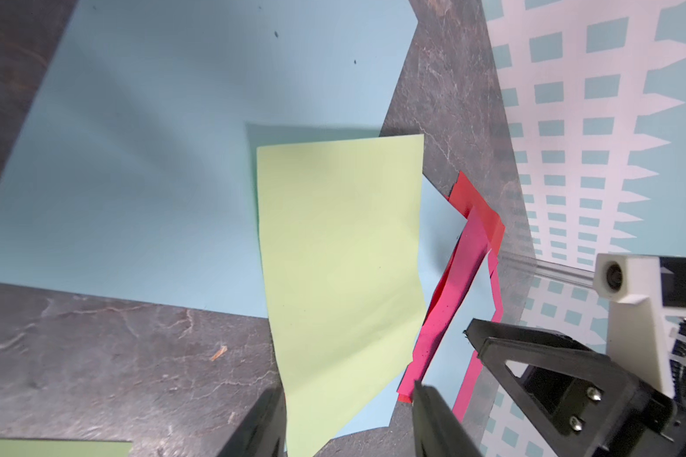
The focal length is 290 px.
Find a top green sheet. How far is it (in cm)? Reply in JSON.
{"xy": [339, 191], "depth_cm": 18.2}
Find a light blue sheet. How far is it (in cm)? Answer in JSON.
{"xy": [187, 75], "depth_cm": 11.3}
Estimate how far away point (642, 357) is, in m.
0.202
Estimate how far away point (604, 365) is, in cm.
18.1
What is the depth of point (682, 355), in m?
0.198
